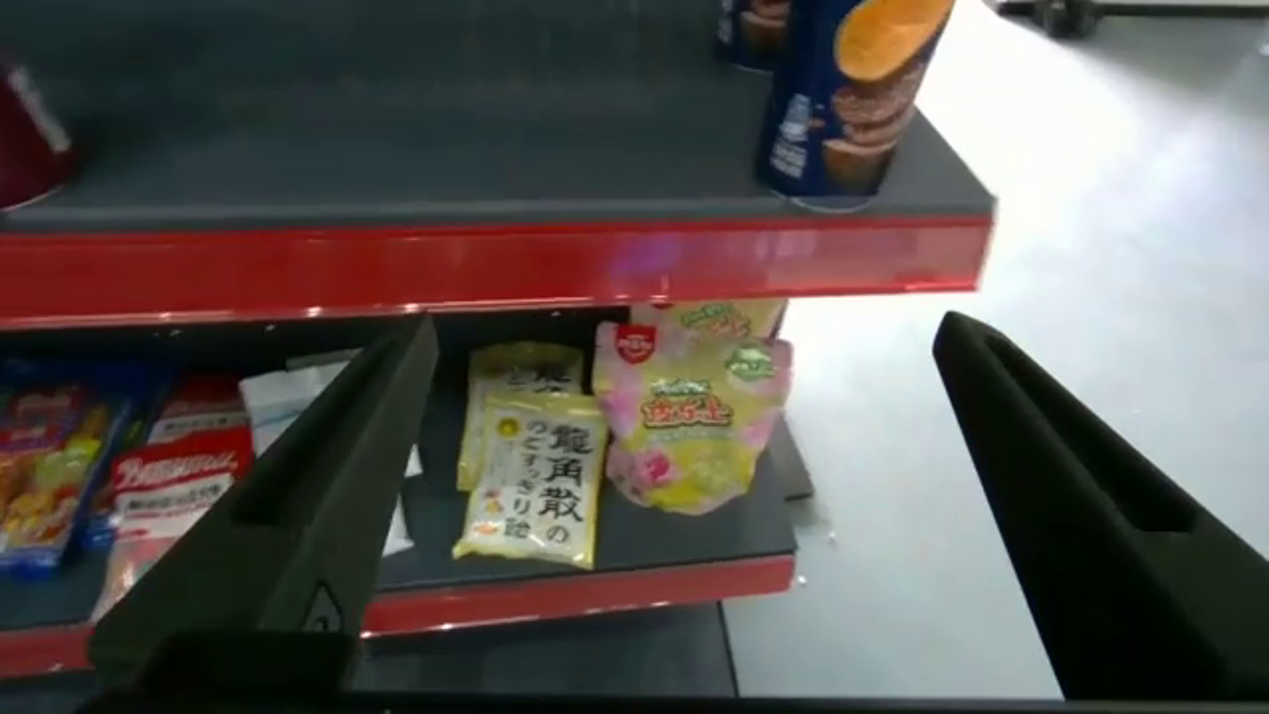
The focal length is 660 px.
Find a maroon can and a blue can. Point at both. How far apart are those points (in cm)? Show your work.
Maroon can: pixel (36, 151), depth: about 27.3 cm
Blue can: pixel (861, 42), depth: about 25.4 cm
Difference in the image plane: about 34.1 cm
Depth difference = 27.3 - 25.4 = 1.9 cm
Total distance = sqrt(difference in the image plane^2 + depth difference^2) = sqrt(34.1^2 + 1.9^2) = 34.2 cm
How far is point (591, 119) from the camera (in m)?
0.36
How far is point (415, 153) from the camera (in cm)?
32.3
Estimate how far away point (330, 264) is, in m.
0.28
